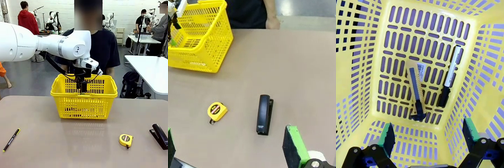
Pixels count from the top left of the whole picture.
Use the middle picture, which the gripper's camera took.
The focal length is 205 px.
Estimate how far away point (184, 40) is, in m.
1.00
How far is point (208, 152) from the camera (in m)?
0.62
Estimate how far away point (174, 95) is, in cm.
82.5
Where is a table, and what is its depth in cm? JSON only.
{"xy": [298, 69], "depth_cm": 66.4}
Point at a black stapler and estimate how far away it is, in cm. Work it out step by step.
Position in the image: (264, 114)
Edge pixels: (261, 135), (267, 95)
Size in pixels = √((267 - 261)² + (135 - 95)²) = 40 px
Real size ≈ 12.0 cm
Distance from the camera = focal length × real size / size in pixels = 205 × 12.0 / 40 = 61.5 cm
